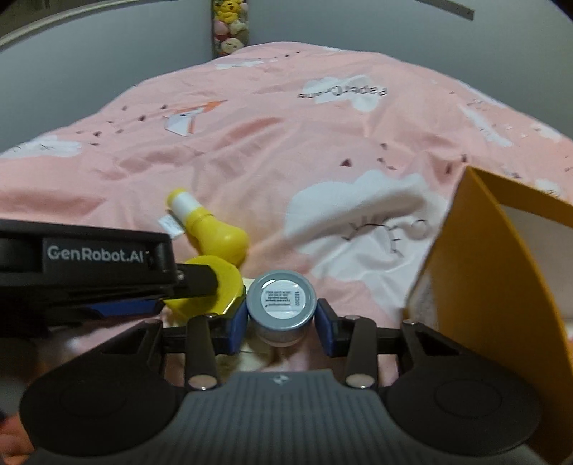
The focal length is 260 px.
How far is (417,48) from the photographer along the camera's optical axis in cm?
134.2

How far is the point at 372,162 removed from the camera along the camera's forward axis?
9.61 inches

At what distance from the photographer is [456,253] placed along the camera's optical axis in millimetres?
116

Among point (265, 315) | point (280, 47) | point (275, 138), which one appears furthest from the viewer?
point (280, 47)

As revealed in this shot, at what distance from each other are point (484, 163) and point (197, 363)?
359 millimetres

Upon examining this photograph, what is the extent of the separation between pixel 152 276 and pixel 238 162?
0.196 meters

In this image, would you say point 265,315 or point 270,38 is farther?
point 270,38

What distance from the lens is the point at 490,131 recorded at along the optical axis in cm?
48.0

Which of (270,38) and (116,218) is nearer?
(116,218)

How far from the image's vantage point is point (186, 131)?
1.105 feet

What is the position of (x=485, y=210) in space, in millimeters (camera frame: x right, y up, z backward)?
(88, 14, -92)

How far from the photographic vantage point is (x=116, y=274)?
0.247ft

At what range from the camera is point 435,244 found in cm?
14.3

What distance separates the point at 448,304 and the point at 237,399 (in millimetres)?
113

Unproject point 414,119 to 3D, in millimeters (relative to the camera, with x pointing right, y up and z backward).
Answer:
(219, 201, -372)

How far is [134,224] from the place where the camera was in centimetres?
21.5

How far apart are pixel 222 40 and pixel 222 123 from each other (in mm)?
1871

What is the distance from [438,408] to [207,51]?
2263mm

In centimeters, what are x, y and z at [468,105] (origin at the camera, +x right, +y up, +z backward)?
(51.0, 37.3, -53.5)

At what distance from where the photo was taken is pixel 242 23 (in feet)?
4.912

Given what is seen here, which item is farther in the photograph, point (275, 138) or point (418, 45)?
point (418, 45)

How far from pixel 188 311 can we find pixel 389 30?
2.074m

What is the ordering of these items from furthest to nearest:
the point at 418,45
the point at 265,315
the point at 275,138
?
the point at 418,45, the point at 275,138, the point at 265,315
